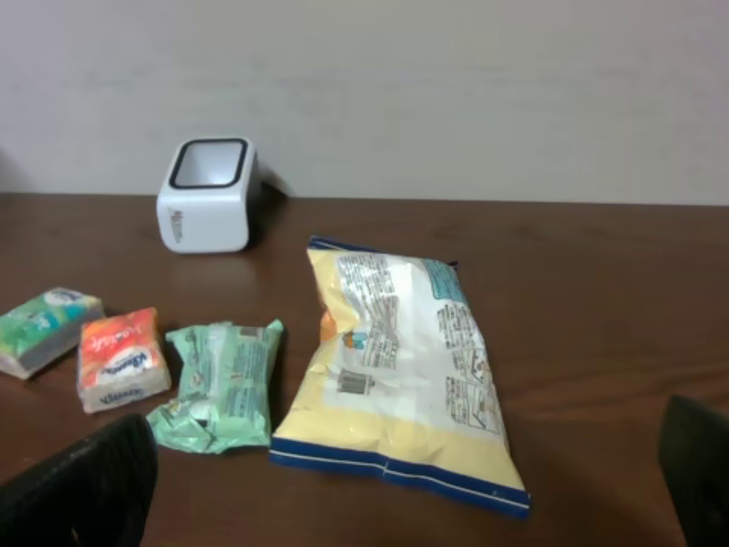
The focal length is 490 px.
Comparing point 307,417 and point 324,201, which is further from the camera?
point 324,201

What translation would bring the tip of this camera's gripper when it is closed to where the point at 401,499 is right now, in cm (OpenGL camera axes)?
(1.4, -8.7, -16.9)

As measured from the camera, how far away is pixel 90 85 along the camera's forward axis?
1.971 ft

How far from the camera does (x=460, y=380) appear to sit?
27.3cm

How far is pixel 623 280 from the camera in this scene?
43.0 centimetres

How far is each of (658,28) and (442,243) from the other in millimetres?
309

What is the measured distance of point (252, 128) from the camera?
0.599 m

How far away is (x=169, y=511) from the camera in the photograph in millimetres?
267

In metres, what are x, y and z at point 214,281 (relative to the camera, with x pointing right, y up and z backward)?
(-0.138, -0.008, -0.467)

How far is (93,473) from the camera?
0.075 metres

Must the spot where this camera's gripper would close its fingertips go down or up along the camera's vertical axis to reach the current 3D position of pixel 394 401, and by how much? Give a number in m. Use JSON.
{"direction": "down", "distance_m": 0.032}

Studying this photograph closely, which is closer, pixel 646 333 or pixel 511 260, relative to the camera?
pixel 646 333

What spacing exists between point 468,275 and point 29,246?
0.465 meters

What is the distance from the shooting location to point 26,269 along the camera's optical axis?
50.2cm

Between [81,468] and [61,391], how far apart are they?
1.080 feet

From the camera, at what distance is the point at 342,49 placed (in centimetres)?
53.4

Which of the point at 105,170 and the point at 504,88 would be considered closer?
the point at 504,88

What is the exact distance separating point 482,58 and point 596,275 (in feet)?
0.849

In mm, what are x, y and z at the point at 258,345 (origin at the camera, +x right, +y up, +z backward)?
(-71, -49, -339)

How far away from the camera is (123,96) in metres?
0.603

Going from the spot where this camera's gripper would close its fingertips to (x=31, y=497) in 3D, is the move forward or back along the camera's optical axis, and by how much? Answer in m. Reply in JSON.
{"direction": "back", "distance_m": 0.029}

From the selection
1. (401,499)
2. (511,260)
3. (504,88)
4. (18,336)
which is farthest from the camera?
(504,88)

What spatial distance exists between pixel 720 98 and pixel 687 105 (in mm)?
33

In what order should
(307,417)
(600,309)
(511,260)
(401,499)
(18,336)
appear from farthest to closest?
(511,260) → (600,309) → (18,336) → (401,499) → (307,417)

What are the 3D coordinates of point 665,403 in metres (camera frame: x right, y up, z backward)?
(0.196, -0.084, -0.306)

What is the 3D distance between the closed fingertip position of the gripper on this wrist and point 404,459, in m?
0.156

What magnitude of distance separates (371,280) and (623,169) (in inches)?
14.77
